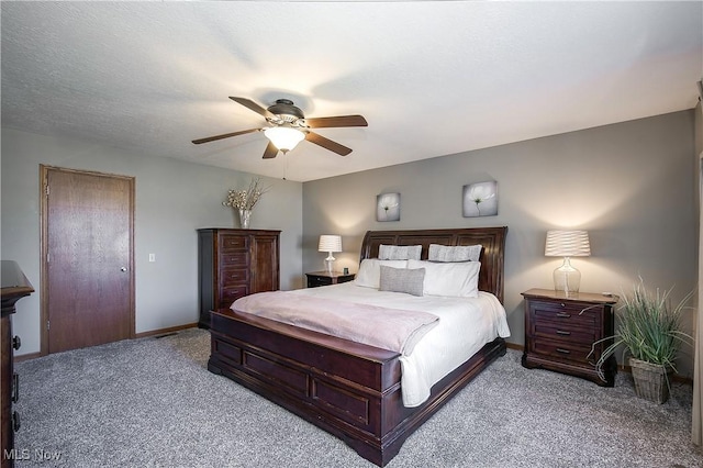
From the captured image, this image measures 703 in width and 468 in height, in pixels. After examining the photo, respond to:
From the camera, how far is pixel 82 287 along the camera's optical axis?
4.03m

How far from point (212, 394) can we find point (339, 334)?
128cm

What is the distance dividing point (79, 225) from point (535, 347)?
5.34 meters

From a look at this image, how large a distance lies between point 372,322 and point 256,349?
3.58 feet

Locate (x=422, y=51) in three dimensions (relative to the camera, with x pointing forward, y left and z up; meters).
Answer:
(2.12, -0.45, 1.17)

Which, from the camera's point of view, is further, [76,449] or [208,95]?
[208,95]

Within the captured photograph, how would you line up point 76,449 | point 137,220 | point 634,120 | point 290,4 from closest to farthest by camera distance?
1. point 290,4
2. point 76,449
3. point 634,120
4. point 137,220

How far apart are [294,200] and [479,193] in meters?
3.53

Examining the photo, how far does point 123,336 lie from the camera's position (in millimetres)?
4340

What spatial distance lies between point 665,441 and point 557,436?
2.19 feet

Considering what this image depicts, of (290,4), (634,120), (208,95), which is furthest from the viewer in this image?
(634,120)

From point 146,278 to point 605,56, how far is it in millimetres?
5361

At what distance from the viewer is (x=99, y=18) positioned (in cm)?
181

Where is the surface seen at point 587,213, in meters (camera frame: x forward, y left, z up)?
(3.54, -2.52, 0.22)

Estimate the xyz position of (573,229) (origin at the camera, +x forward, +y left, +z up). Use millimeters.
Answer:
(3615, -2428, 54)

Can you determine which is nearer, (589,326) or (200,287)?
(589,326)

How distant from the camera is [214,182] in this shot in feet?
17.3

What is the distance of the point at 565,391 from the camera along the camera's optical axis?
2.87 meters

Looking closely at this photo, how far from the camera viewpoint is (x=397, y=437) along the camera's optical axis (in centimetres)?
205

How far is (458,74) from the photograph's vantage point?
7.87ft

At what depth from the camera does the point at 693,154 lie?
9.84ft

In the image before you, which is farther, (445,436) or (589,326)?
(589,326)

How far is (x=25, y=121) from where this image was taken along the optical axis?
11.0 feet
